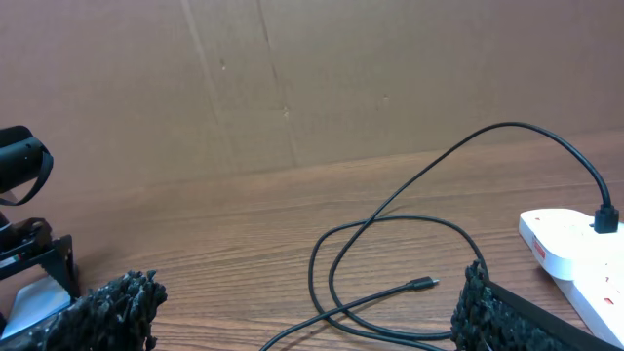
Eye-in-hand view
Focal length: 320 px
What advance is still needed to bring the fingertips level with the white adapter? A rough figure will do.
13 centimetres.
What lateral correction lines the TCP up with the white adapter? A rough figure will do.
21 centimetres to the right.
